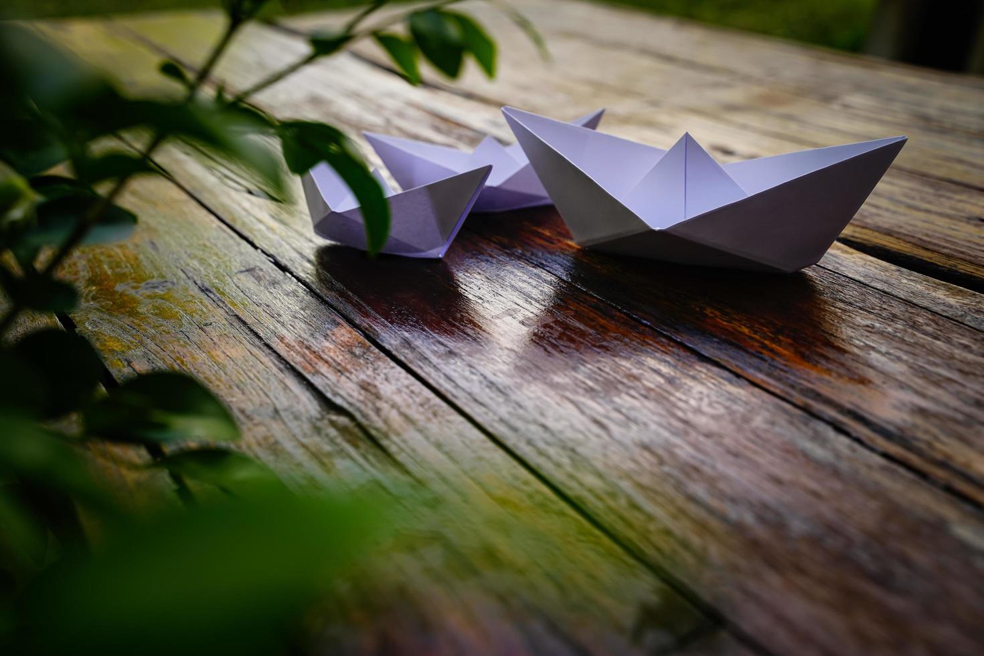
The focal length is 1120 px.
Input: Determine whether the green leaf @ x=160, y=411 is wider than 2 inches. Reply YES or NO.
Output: NO
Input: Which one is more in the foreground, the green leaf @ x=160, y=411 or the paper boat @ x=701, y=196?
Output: Going with the green leaf.
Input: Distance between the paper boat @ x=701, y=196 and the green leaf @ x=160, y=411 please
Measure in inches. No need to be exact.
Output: They're about 10 inches apart.
